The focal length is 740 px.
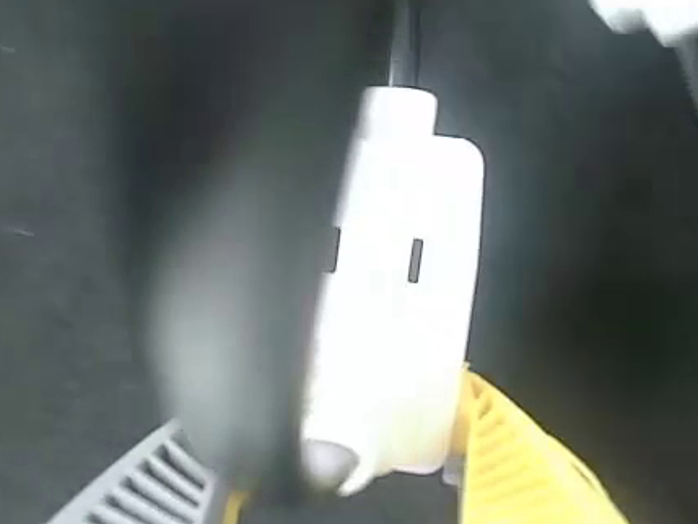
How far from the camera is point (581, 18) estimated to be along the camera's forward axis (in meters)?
0.18

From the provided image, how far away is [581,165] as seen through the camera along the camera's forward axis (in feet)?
0.58

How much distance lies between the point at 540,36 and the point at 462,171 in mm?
81

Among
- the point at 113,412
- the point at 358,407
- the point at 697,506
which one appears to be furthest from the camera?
the point at 113,412

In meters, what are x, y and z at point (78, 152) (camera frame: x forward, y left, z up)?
(0.201, 0.074, 0.030)

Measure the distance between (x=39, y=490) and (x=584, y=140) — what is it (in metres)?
0.16

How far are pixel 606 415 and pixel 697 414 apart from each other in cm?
1.9

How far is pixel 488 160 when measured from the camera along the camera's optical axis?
181 mm

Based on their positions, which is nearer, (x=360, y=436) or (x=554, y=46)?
(x=360, y=436)

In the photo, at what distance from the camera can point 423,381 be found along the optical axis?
0.375ft

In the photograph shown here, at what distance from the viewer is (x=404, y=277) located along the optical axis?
0.11m

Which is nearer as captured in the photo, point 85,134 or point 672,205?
point 672,205

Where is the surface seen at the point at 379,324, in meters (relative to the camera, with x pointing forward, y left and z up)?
(0.114, -0.005, -0.010)

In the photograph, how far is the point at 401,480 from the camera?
0.577ft

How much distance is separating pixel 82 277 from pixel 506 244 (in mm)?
111

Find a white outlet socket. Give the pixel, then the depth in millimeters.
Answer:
[397, 296], 114 millimeters

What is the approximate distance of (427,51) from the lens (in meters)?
0.19

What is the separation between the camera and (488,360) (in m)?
0.17
